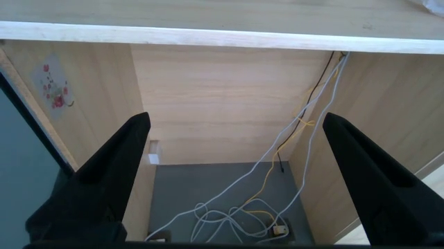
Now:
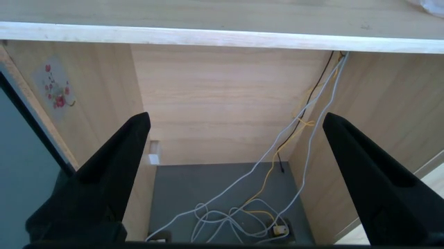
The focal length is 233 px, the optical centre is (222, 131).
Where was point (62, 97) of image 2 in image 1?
[60, 97]
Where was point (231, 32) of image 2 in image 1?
[231, 32]
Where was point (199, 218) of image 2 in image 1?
[199, 218]
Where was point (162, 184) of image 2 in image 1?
[162, 184]
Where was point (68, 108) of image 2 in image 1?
[67, 109]
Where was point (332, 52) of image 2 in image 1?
[333, 52]
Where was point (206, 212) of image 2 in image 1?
[206, 212]
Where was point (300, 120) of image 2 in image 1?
[300, 119]
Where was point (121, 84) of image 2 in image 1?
[121, 84]
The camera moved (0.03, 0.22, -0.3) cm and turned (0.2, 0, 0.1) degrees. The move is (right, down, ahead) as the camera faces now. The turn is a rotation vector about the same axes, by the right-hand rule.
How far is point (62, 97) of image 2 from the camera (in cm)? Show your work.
Match in image 1: (60, 97)
Lens distortion: small
With the camera's turn undone = (60, 97) rotated by (-0.2, 0, -0.1) degrees = (60, 98)
Shift in x = 60 - 62 = -2 px, too small to triangulate
Depth: about 36.7 cm
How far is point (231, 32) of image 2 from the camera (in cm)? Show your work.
Match in image 1: (231, 32)
Lens distortion: small
With the camera's turn undone = (231, 32) rotated by (-0.2, 0, -0.1) degrees = (231, 33)
Shift in y = 33 - 32 = 1 px, too small to triangulate
Depth: about 24.3 cm
